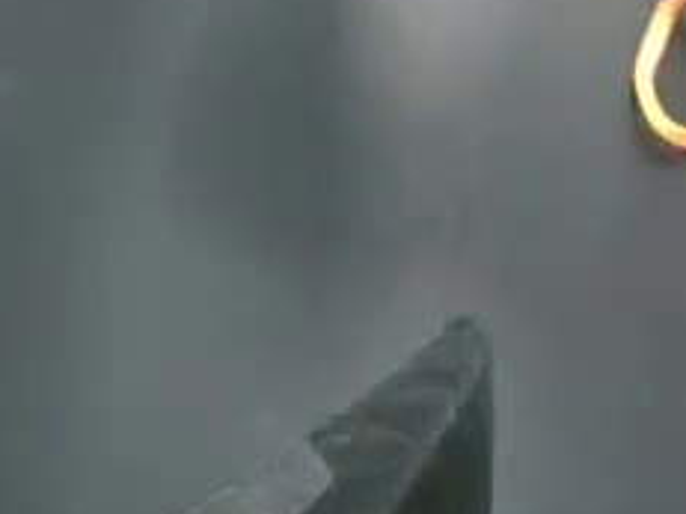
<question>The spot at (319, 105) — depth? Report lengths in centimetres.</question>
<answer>28.7 cm</answer>
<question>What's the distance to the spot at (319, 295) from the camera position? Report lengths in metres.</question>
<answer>0.259 m</answer>
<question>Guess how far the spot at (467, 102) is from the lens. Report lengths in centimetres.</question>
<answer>29.4 cm</answer>
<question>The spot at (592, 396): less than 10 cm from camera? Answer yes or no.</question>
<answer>no</answer>
